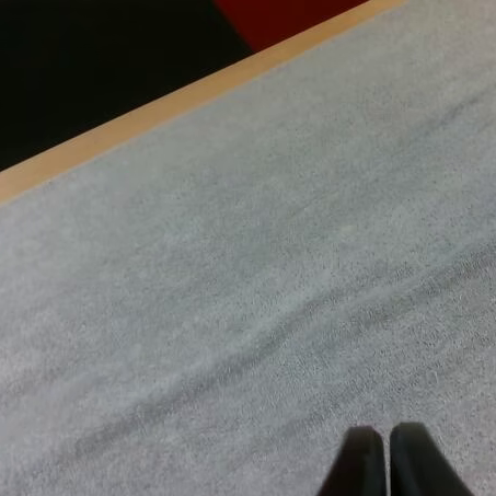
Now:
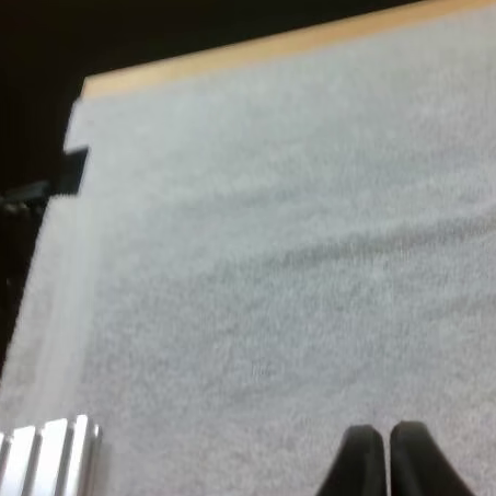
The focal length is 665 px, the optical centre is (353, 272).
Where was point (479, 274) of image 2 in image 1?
[264, 407]
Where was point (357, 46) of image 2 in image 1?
[78, 177]
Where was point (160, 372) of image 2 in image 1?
out of view
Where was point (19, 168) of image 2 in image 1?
out of view
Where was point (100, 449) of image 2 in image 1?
out of view
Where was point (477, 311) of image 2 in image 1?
[273, 447]
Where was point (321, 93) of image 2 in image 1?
[56, 241]
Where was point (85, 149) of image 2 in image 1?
out of view
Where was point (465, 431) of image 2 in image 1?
out of view
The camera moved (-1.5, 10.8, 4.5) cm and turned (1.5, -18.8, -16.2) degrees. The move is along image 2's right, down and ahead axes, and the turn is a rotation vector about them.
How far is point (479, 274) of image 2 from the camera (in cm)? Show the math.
Match in image 1: (264, 407)
Lens distortion: small
Without the rotation = (264, 407) rotated by (-1.5, 18.8, 16.2) degrees = (444, 426)
Parallax in y = 426 − 274 = 152 px
Pixels from centre = 426 − 272 = 154 px
Depth = (focal length × move down − pixels from centre × move ahead) ÷ parallax = (665 × 10.8 − 154 × 4.5) ÷ 152 = (7182 − 693) ÷ 152 = 6489 ÷ 152 = 42.7 cm
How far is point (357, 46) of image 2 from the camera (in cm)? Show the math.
Match in image 1: (78, 177)
Lens distortion: small
Without the rotation = (78, 177) rotated by (-1.5, 18.8, 16.2) degrees = (340, 162)
Parallax in y = 162 − 46 = 116 px
Pixels from centre = 162 − 272 = -110 px
Depth = (focal length × move down − pixels from centre × move ahead) ÷ parallax = (665 × 10.8 − (-110) × 4.5) ÷ 116 = (7182 − (-495)) ÷ 116 = 7677 ÷ 116 = 66.2 cm
